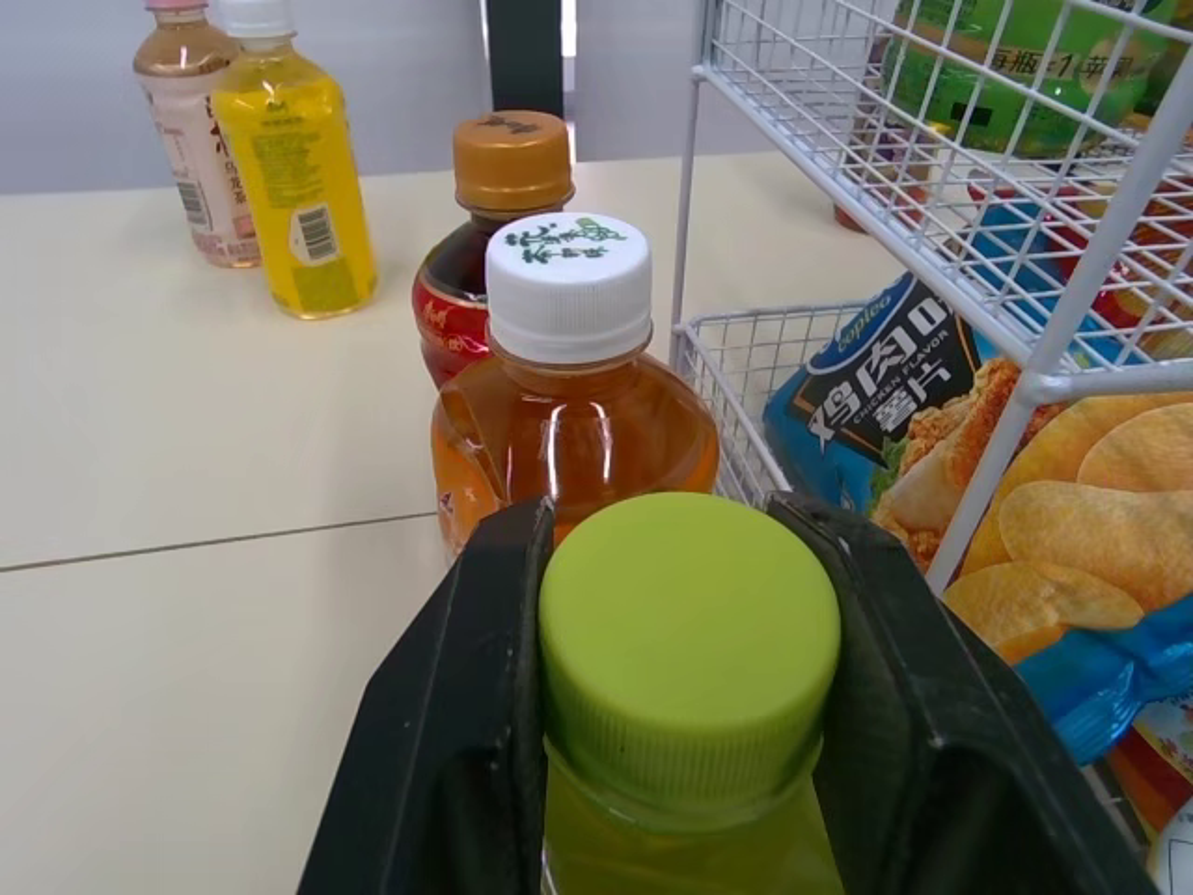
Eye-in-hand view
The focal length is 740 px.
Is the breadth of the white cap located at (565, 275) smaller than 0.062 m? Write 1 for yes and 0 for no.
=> 1
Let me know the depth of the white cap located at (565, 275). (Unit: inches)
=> Depth: 5.0 in.
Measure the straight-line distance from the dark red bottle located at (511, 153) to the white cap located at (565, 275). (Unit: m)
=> Somewhere around 0.079 m.
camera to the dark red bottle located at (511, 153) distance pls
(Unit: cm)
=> That's 18.8 cm.
